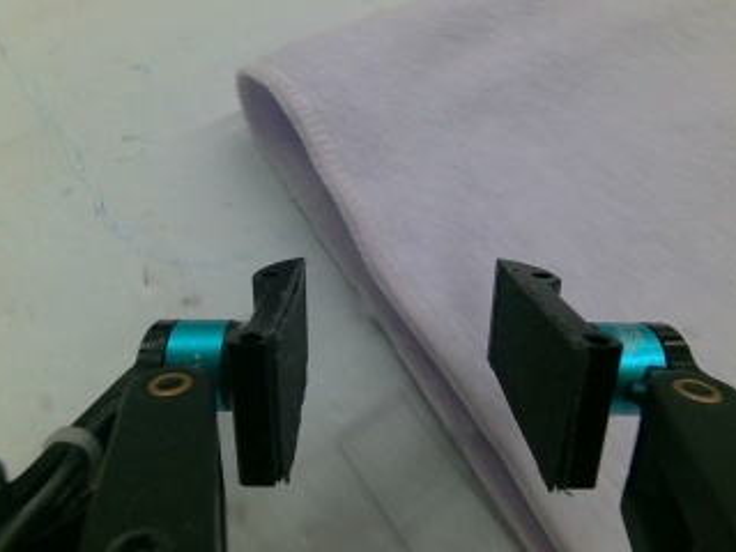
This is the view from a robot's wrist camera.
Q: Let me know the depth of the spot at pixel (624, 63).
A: Maybe 19.2 centimeters.
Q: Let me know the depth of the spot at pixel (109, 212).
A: Maybe 14.5 centimeters.
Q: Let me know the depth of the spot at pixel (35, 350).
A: Maybe 12.3 centimeters.
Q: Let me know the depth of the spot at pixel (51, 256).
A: Maybe 13.6 centimeters.
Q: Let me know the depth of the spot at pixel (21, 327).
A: Maybe 12.5 centimeters.
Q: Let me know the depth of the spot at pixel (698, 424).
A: Maybe 6.3 centimeters.
